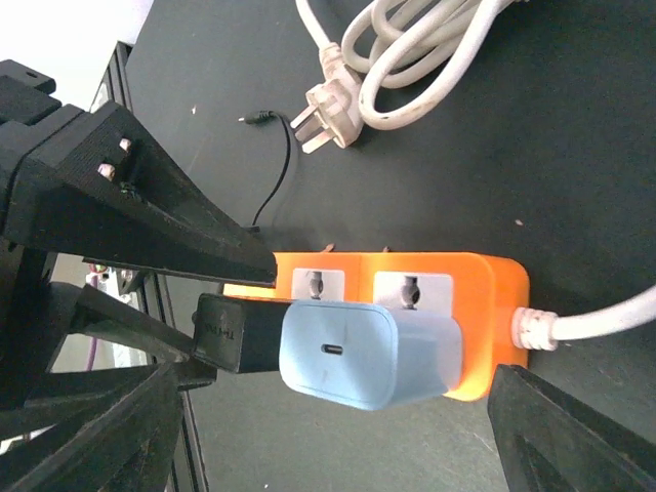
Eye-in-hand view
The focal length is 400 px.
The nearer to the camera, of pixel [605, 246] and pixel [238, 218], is pixel [605, 246].
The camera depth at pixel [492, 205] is sixteen centimetres.
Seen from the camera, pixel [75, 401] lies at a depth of thirteen centimetres.
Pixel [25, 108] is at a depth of eleven centimetres.
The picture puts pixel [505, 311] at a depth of thirteen centimetres.
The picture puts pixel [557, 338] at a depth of thirteen centimetres.
